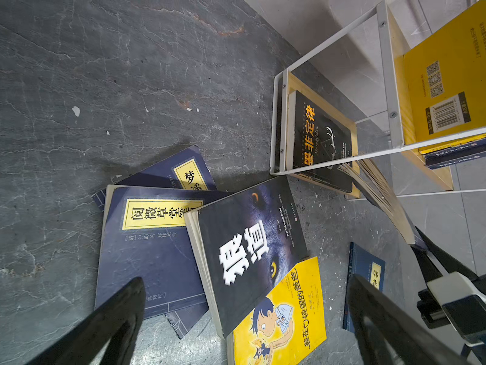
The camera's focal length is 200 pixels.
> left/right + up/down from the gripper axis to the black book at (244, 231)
Left: 0.1 cm, then down: 10.7 cm.
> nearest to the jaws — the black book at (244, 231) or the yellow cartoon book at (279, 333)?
The black book.
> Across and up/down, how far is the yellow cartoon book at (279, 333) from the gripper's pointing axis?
Right: 5.2 cm, then down: 26.3 cm.
